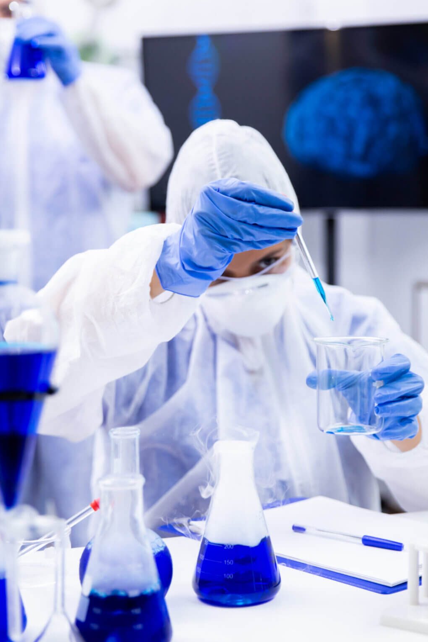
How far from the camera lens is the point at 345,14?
11.6 ft

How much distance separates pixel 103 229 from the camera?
8.02ft

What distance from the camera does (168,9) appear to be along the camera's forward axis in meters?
3.50

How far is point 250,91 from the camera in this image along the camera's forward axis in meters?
3.11

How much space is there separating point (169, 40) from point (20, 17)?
3.65 feet

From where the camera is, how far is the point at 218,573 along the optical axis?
919 mm

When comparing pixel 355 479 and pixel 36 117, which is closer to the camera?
pixel 355 479

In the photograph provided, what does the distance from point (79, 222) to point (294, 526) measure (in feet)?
4.87

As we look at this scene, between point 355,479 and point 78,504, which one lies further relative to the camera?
point 78,504

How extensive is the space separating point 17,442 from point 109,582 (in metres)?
0.16

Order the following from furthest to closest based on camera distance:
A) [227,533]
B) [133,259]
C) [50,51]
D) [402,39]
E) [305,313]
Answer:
[402,39]
[50,51]
[305,313]
[133,259]
[227,533]

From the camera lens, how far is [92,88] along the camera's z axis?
2.27 m

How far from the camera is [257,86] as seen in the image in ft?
10.2

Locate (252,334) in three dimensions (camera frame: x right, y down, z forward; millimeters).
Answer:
(66, 24, 1487)

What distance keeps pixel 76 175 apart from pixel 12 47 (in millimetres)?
522

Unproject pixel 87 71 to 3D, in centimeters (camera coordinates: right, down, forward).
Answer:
(-35, -70, 235)

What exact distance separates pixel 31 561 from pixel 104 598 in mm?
299

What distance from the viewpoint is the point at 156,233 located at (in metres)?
1.12

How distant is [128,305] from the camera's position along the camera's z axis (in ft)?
3.52

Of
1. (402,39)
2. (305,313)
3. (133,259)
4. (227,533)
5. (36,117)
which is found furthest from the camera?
(402,39)

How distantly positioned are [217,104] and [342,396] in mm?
2281

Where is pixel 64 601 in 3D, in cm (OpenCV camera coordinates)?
(-13, 25, 77)
